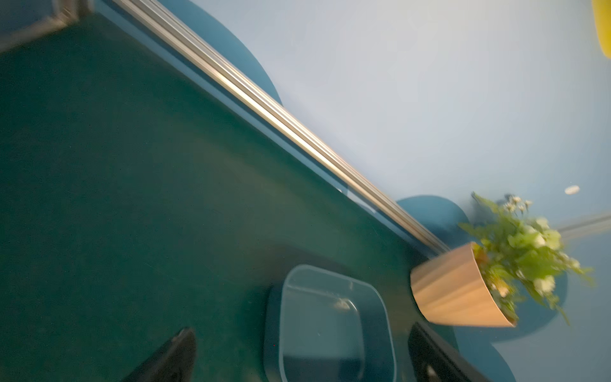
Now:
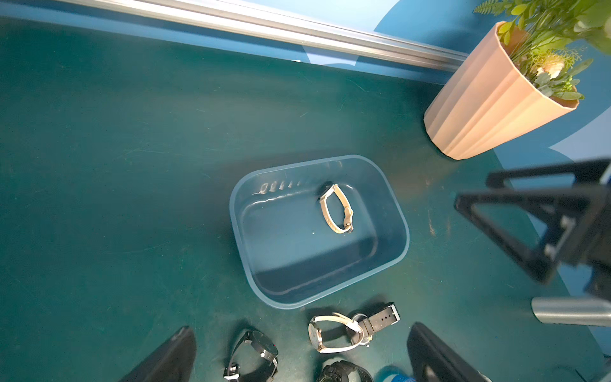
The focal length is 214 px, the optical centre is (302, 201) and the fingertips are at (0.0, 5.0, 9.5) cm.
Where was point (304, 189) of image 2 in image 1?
[323, 292]
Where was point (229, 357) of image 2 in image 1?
out of view
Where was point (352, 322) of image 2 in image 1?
out of view
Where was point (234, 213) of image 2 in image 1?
[284, 291]
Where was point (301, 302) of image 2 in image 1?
out of view
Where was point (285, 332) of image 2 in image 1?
out of view
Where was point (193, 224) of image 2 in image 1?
[235, 280]
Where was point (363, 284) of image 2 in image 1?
out of view
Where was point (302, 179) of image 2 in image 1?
[327, 284]
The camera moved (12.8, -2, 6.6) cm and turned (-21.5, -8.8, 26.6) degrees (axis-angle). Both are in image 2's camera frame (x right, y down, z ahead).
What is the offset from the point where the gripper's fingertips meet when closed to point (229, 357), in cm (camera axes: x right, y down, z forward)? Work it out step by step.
In image 1: out of view, so can't triangulate
Depth by eye ≈ 25.1 cm
Right of the camera ≈ -8.6 cm
Down from the camera ≈ 17.1 cm
From the fingertips = (right, down, depth) - fingertips = (-8.6, 17.1, 25.1) - (0.0, 5.0, 9.5) = (-8.6, 12.1, 15.6) cm
Would the fingertips close on that exact spot? no
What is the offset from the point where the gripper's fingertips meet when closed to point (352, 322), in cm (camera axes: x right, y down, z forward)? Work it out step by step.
In image 1: out of view, so can't triangulate
Depth by eye ≈ 28.5 cm
Right of the camera ≈ 6.7 cm
Down from the camera ≈ 15.1 cm
From the fingertips = (right, down, depth) - fingertips = (6.7, 15.1, 28.5) - (0.0, 5.0, 9.5) = (6.7, 10.1, 19.0) cm
Would the fingertips close on that exact spot? no
